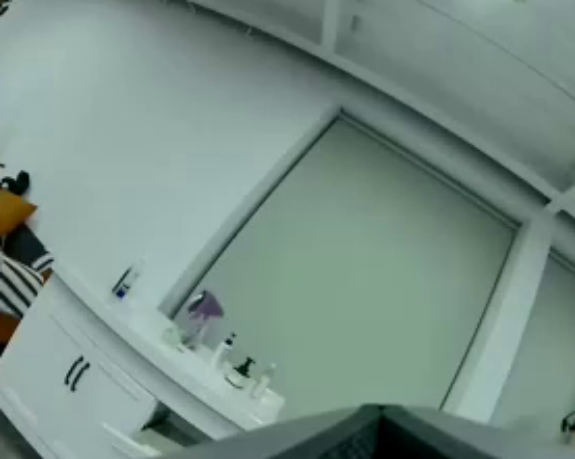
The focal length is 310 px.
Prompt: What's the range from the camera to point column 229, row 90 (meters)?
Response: 2.080 meters

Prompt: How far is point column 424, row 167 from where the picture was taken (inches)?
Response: 76.9 inches

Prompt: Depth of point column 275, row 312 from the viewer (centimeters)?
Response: 167.7 centimeters

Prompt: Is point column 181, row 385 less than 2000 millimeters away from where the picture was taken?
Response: yep

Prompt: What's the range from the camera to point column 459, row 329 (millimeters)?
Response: 1556 millimeters

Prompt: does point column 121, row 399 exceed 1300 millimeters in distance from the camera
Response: nope

